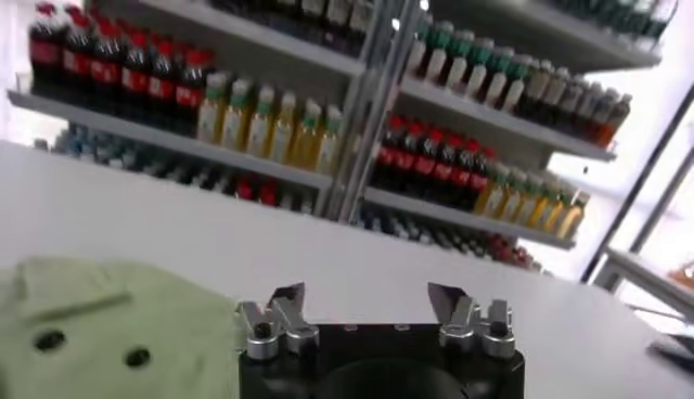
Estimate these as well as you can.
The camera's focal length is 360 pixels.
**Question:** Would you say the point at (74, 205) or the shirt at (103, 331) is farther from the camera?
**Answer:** The point at (74, 205).

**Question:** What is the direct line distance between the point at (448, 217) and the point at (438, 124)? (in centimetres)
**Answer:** 46.2 centimetres.

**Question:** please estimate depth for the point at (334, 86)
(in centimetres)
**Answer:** 139.3 centimetres.

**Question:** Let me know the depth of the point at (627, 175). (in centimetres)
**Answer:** 183.9 centimetres.

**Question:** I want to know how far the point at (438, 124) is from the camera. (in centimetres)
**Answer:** 149.7 centimetres.

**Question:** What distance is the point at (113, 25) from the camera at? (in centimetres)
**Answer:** 104.7 centimetres.

